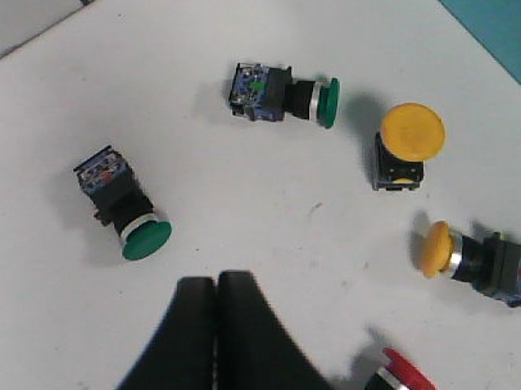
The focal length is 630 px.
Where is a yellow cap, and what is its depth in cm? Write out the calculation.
Location: (413, 134)
Endpoints: (380, 132), (444, 132)
Apparent span = 444 − 380 = 64 px
True span ≈ 3.8 cm
Distance from the camera = focal length × true span / apparent span = 630 × 3.8 / 64 = 37.4 cm
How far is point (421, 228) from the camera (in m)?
0.442
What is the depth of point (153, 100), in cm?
49.1
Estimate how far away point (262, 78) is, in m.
0.460
